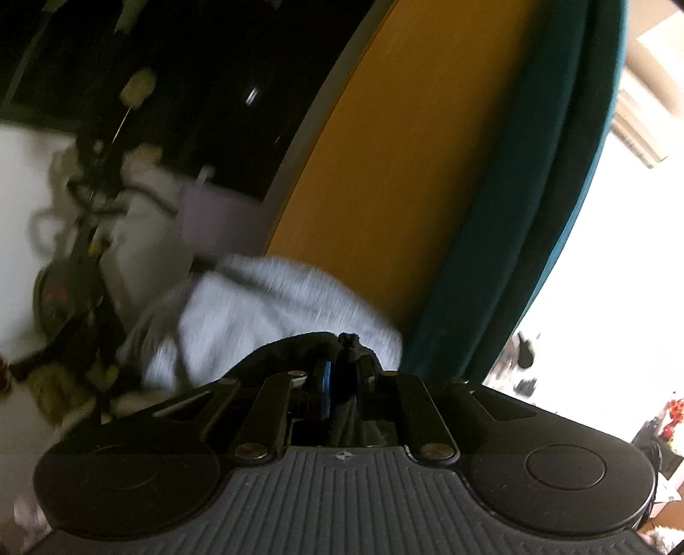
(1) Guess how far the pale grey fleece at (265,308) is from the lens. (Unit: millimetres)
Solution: 390 mm
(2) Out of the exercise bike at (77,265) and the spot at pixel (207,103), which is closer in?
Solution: The exercise bike at (77,265)
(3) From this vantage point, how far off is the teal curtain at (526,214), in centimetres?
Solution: 38.7 cm
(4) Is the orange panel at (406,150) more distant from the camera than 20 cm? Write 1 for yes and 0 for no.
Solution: 1
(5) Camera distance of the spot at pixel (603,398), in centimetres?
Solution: 107.0 cm
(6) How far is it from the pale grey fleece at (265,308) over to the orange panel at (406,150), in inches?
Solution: 12.5 in
